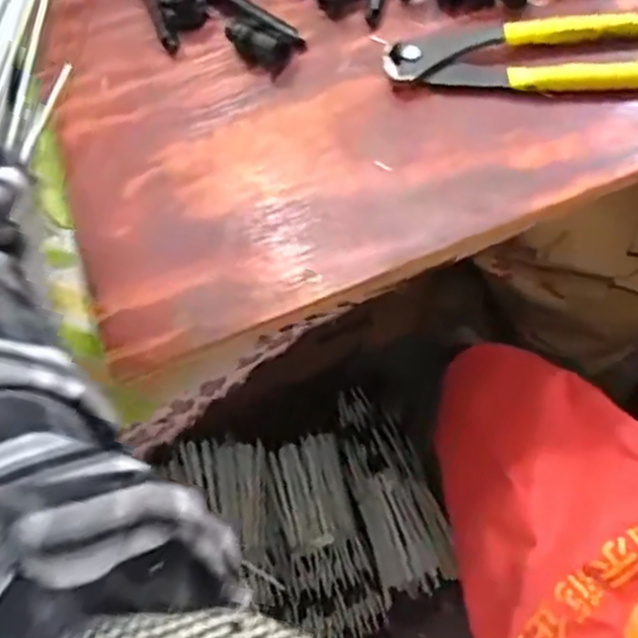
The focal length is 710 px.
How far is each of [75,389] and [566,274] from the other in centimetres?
79.3

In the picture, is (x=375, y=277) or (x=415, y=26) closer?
(x=375, y=277)

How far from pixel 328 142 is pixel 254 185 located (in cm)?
4.9

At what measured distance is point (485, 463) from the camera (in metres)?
0.557

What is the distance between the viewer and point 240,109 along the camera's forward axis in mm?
432

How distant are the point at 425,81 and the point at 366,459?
68.2 cm

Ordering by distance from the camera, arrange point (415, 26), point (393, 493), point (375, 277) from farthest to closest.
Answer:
point (393, 493), point (415, 26), point (375, 277)

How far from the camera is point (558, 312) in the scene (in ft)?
3.125

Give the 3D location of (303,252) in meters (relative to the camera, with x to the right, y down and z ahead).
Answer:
(-0.003, -0.037, 0.390)

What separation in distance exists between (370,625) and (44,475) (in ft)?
2.709

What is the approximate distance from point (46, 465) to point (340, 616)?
2.672 ft

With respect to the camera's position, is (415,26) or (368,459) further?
(368,459)

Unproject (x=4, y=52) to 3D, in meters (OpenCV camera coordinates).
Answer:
(-0.183, -0.166, 0.476)

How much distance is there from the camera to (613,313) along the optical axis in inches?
36.63

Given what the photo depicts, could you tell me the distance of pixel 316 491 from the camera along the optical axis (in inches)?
38.77

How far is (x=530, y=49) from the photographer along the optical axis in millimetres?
394

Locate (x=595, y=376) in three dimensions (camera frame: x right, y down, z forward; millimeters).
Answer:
(415, 84, 980)

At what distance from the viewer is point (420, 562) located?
3.175 feet

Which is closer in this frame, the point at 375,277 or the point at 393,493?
the point at 375,277

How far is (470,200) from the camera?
374mm

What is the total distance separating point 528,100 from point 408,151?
7.8 cm

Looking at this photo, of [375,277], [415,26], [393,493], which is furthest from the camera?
[393,493]

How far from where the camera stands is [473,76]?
393 millimetres
